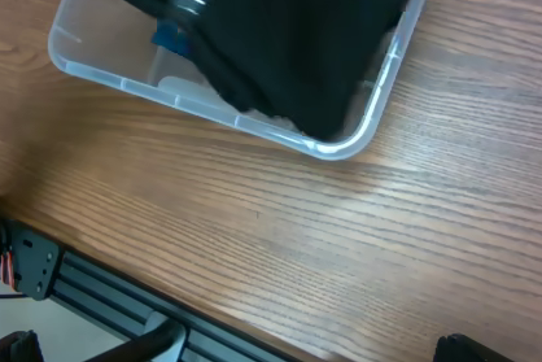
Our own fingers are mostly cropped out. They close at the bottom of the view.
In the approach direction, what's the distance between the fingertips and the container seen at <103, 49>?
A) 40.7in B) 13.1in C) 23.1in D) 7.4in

B

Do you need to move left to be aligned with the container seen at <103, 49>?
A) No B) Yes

B

